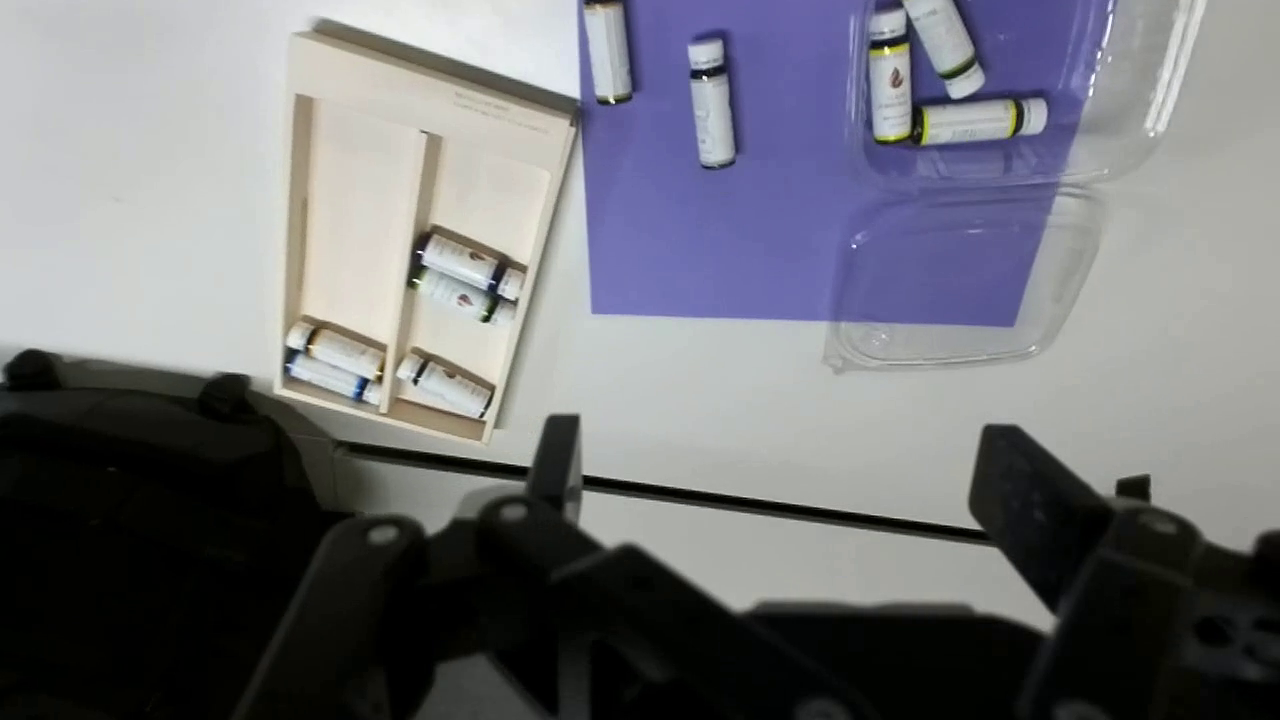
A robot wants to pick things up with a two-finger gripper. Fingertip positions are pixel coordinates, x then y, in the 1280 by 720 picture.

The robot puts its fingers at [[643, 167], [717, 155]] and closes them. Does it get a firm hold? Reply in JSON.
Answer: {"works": false, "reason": "finger_hits_object"}

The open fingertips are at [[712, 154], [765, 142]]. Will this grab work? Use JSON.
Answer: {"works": false, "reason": "finger_hits_object"}

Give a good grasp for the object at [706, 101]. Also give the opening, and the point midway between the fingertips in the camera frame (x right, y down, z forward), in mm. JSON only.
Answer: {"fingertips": [[677, 107], [744, 97]], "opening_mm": 44, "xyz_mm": [44, -171, 479]}

